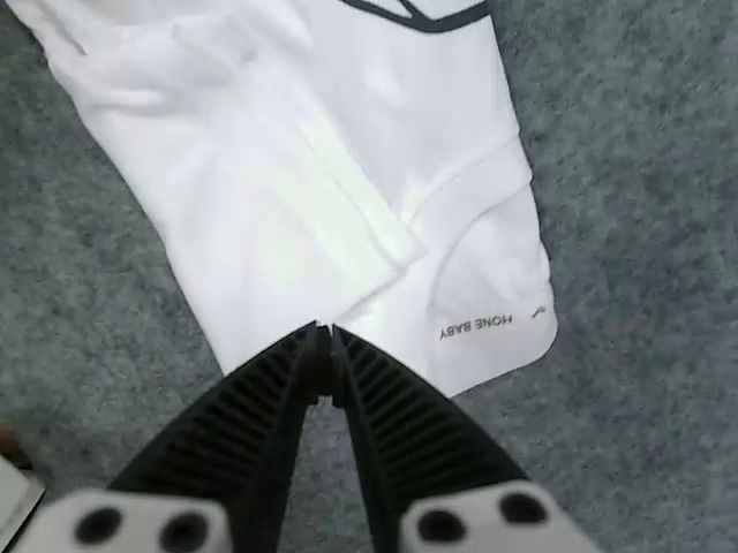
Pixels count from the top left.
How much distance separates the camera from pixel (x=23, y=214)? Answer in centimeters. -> 19.4 centimeters
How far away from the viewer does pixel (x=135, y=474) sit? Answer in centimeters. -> 8.3 centimeters
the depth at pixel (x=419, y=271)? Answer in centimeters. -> 19.9 centimeters
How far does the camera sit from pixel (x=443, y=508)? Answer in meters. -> 0.075 meters
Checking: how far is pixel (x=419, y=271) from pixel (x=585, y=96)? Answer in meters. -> 0.084 meters
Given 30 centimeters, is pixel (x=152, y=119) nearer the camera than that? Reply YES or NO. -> YES
